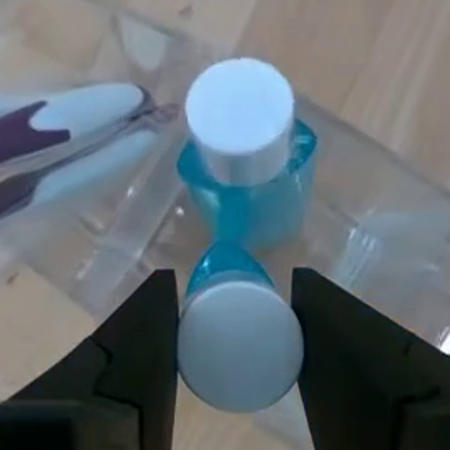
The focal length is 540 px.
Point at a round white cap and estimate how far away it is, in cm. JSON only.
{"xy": [238, 329], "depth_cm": 9.1}
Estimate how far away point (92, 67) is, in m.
0.210
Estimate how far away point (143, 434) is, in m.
0.061
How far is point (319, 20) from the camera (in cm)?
20.6
